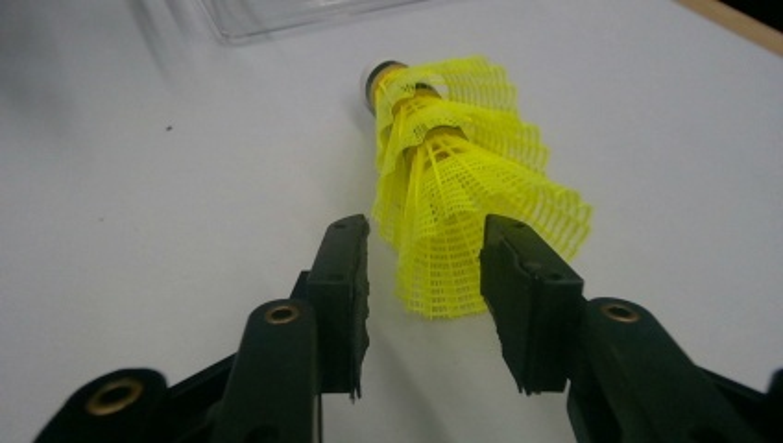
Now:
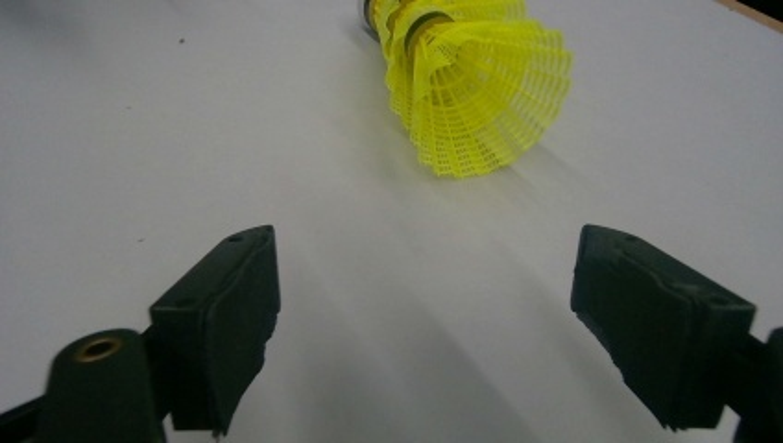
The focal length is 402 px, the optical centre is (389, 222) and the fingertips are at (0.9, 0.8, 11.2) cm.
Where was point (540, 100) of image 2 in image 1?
[554, 235]
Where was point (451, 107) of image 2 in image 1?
[456, 235]
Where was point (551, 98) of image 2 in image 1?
[567, 238]
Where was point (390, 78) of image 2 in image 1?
[383, 185]
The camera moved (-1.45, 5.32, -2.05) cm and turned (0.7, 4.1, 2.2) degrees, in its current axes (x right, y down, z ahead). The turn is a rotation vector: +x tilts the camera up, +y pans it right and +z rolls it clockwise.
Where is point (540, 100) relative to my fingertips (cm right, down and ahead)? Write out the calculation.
Match in image 1: (554, 235)
Lens distortion: small
Corrected for the turn = (554, 235) rotated by (-0.7, -4.1, -2.2) degrees = (522, 234)
Parallax in y = 234 - 100 = 134 px
Pixels from centre = 234 - 222 = 12 px
Depth = (focal length * move down - pixels from centre * move ahead) / parallax = (402 * 5.32 - 12 * (-2.05)) / 134 = (2138.64 - (-24.6)) / 134 = 2163.24 / 134 = 16.1 cm
Right of the camera = (x - centre x) * depth / focal length = (540 - 389) * 16.1 / 402 = 6.0 cm
Down from the camera = (y - centre y) * depth / focal length = (100 - 222) * 16.1 / 402 = -4.9 cm
From the fingertips = (right, down, depth) - fingertips = (6.0, -4.9, 16.1) - (0.9, 0.8, 11.2) = (5.1, -5.7, 4.9) cm
Would closing now pinch that exact spot? no
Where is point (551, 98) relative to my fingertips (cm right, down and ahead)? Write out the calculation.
Match in image 1: (567, 238)
Lens distortion: small
Corrected for the turn = (567, 238) rotated by (-0.7, -4.1, -2.2) degrees = (534, 236)
Parallax in y = 236 - 98 = 138 px
Pixels from centre = 236 - 222 = 14 px
Depth = (focal length * move down - pixels from centre * move ahead) / parallax = (402 * 5.32 - 14 * (-2.05)) / 138 = (2138.64 - (-28.7)) / 138 = 2167.34 / 138 = 15.7 cm
Right of the camera = (x - centre x) * depth / focal length = (551 - 389) * 15.7 / 402 = 6.3 cm
Down from the camera = (y - centre y) * depth / focal length = (98 - 222) * 15.7 / 402 = -4.8 cm
From the fingertips = (right, down, depth) - fingertips = (6.3, -4.8, 15.7) - (0.9, 0.8, 11.2) = (5.4, -5.6, 4.5) cm
Would closing now pinch that exact spot? no
